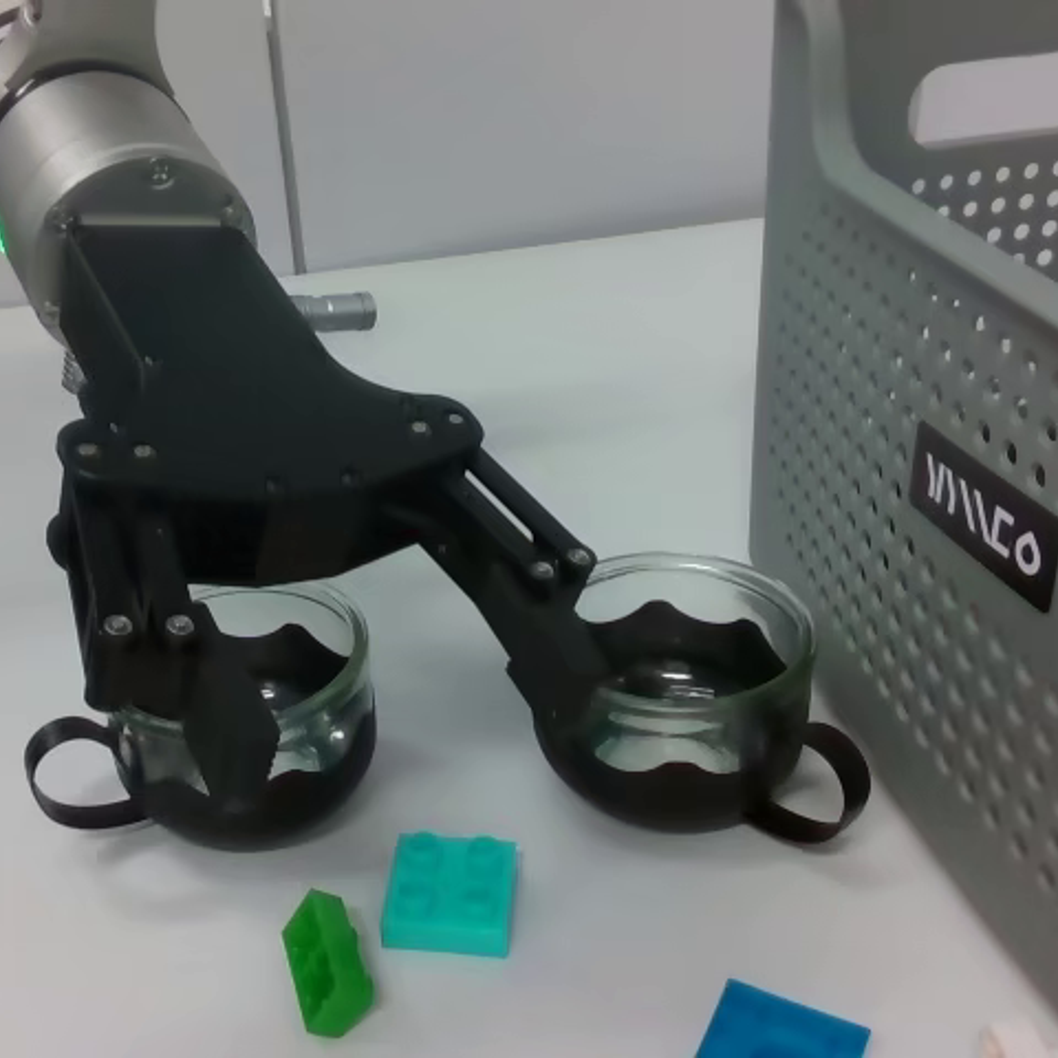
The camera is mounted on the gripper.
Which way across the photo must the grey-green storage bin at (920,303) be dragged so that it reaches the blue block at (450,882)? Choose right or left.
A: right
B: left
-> B
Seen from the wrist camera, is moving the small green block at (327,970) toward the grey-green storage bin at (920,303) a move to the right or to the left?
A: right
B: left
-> A
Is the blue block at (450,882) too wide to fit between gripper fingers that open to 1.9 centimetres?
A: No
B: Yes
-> B
